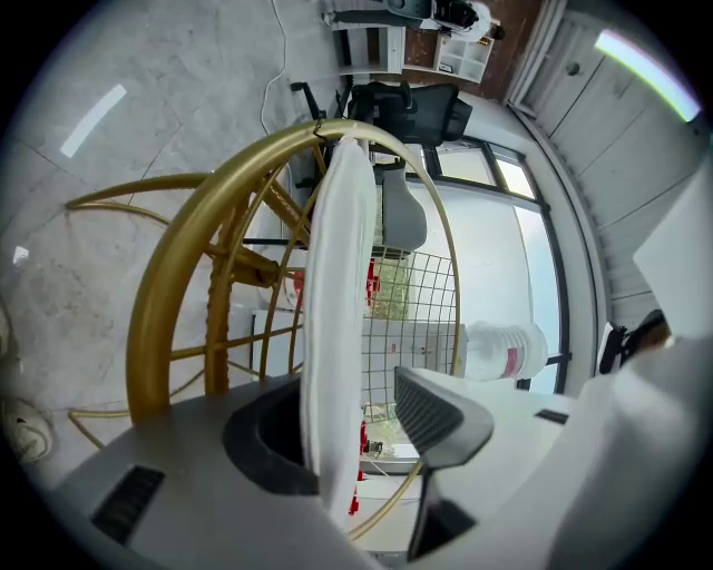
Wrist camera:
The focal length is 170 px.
**Which of pixel (388, 360) and pixel (467, 220) is at the greater distance from the camera?**
pixel (467, 220)

**What's the distance between pixel (482, 176) and pixel (476, 290), in feet? Just the number.**
5

**How far off is pixel (461, 276) from whoever took this picture, in feet? Just the number.**
4

**which of pixel (476, 290) and pixel (401, 220) does the camera see from farther away**
pixel (476, 290)

